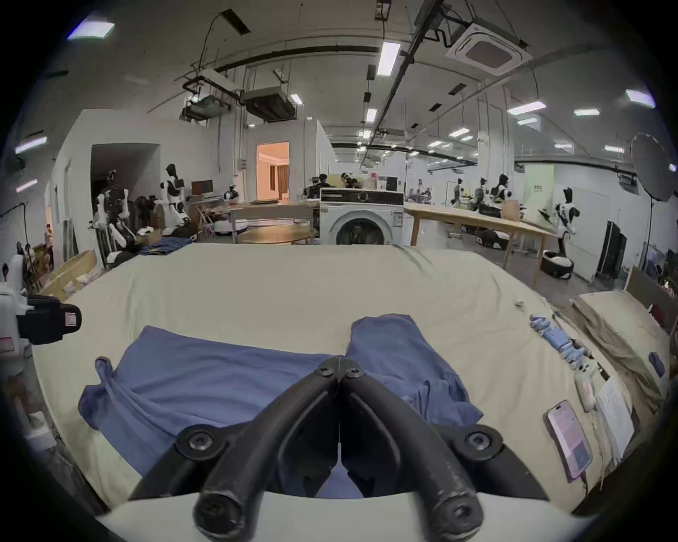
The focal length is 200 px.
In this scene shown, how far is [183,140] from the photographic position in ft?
11.17

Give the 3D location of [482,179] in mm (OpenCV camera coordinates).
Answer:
(3670, -2335, 3933)

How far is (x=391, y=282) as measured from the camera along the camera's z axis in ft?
1.96

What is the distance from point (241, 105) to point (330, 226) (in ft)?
18.66

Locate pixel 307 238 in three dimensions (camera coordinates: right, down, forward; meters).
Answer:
(-0.273, -0.282, 1.685)

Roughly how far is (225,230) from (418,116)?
8.75m

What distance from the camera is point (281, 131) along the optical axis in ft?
16.67

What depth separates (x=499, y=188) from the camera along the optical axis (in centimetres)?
292.7

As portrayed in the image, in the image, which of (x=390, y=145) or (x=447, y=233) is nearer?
(x=447, y=233)

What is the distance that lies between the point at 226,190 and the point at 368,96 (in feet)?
21.26

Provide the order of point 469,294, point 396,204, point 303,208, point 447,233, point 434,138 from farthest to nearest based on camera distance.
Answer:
1. point 434,138
2. point 447,233
3. point 303,208
4. point 396,204
5. point 469,294

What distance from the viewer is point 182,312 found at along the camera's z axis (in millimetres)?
401

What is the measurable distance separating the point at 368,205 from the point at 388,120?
8.27 meters

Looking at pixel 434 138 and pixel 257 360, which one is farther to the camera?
pixel 434 138

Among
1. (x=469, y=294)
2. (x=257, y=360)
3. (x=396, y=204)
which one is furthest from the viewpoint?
(x=396, y=204)

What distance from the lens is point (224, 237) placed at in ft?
11.57

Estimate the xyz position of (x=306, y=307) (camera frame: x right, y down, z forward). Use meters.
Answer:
(-0.077, 0.087, 0.470)

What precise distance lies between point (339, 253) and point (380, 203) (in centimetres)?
63.4

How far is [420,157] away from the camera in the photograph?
6.60 meters

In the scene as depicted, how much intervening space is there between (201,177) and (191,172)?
0.39m

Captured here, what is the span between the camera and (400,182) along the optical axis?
692.7 cm

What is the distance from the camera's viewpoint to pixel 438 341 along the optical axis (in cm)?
36.2

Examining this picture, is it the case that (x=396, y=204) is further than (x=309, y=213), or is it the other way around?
(x=309, y=213)
